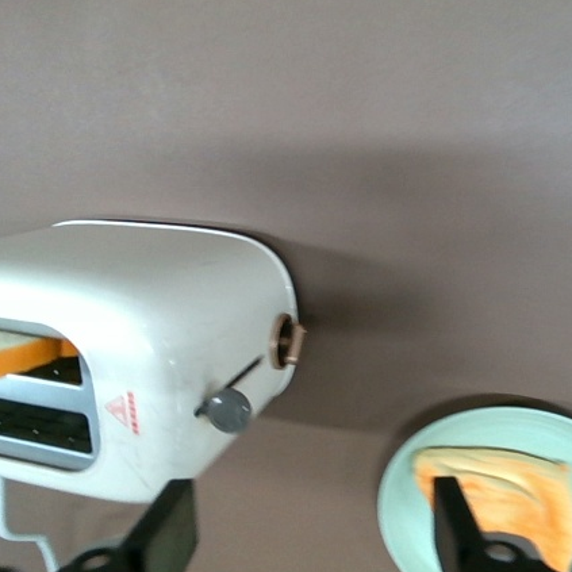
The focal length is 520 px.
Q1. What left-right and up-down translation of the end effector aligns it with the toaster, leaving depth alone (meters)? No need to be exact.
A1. Correction is 0.11 m to the left and 0.02 m up.

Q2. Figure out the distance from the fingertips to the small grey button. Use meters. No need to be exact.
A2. Looks like 0.12 m.

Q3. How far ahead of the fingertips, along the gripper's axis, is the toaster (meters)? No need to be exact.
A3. The toaster: 0.10 m.

